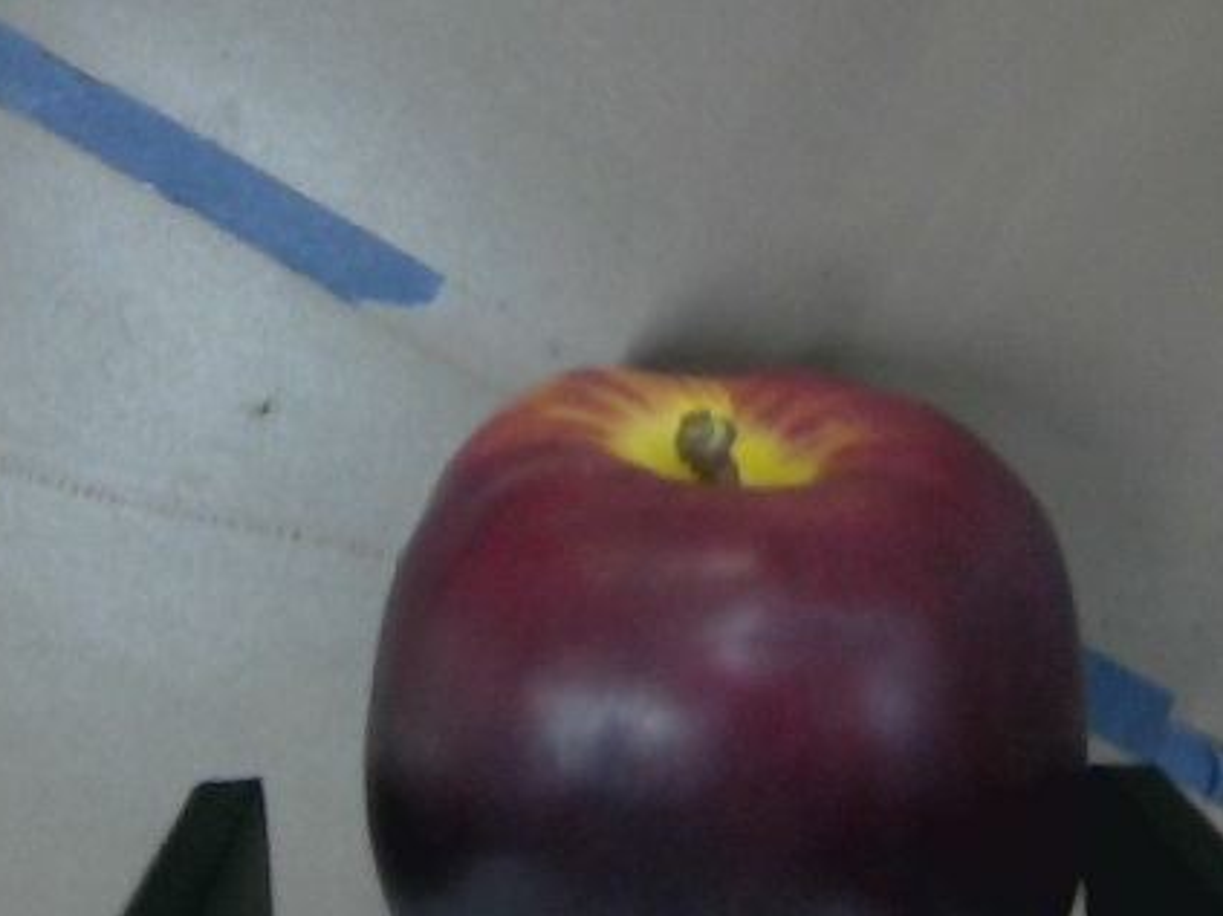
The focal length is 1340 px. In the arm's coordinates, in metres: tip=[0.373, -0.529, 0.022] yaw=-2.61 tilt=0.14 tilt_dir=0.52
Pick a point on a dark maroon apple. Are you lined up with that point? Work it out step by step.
Dark maroon apple: at (727, 738)
Where the gripper would land: (668, 801)
Offset right in the picture ≈ 0.008 m
Offset up in the picture ≈ 0.025 m
Picture right, in the arm's axes = (cos(yaw), sin(yaw)) = (cos(-2.61), sin(-2.61)) = (-0.862, -0.507)
Picture up, in the arm's axes = (-sin(yaw), cos(yaw)) = (0.507, -0.862)
Move = offset right × picture right + offset up × picture up = 0.008 × (-0.862, -0.507) + 0.025 × (0.507, -0.862) = (0.006, -0.026) m
Goal = tip + move = (0.373, -0.529) + (0.006, -0.026) = (0.379, -0.555) m
Length of the move = √(0.006² + (-0.026)²) = 0.027 m
Lined up (within 0.02 m)? 0.027 ≥ 0.02, so no
